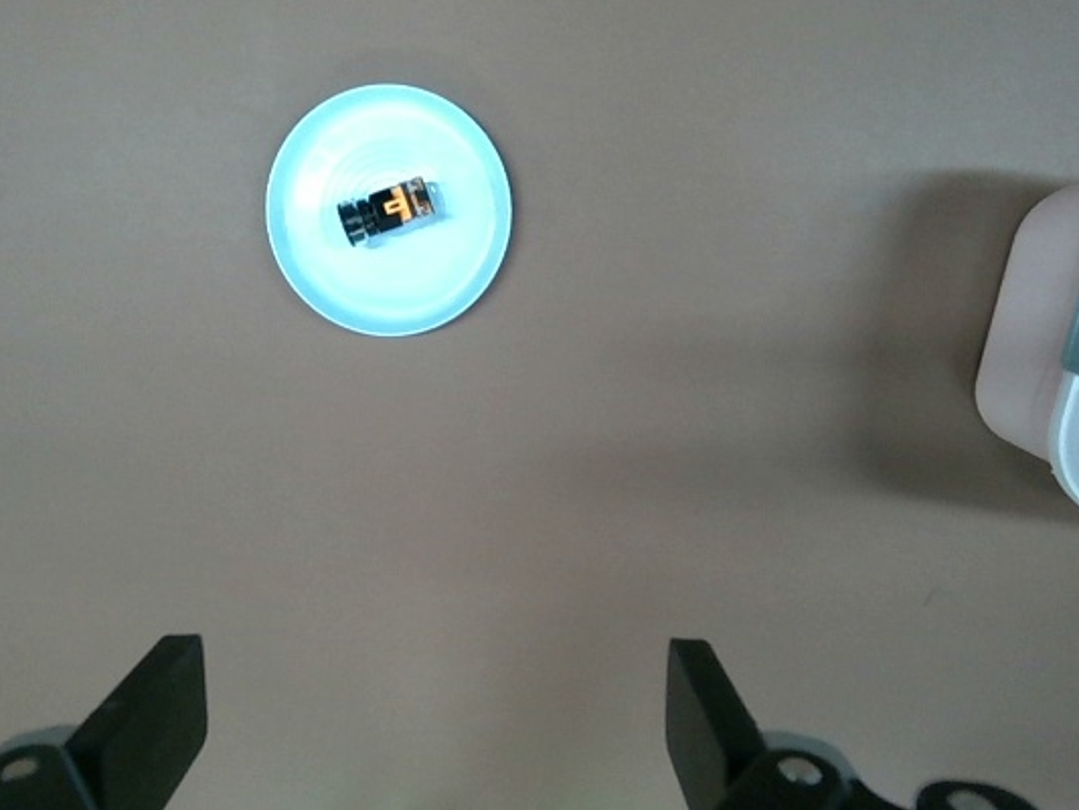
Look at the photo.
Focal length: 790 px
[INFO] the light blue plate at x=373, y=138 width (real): 19 centimeters
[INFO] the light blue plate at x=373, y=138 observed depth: 59 centimeters
